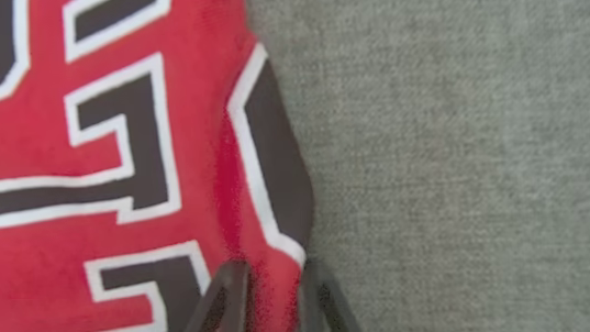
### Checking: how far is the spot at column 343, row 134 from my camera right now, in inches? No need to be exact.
4 in

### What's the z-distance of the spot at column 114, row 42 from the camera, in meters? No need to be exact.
0.09 m

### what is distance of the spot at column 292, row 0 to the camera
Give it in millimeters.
105 mm

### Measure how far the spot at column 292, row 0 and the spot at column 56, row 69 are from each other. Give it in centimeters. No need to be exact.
4 cm

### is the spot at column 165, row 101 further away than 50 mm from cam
Yes

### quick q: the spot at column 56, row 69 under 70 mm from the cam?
No

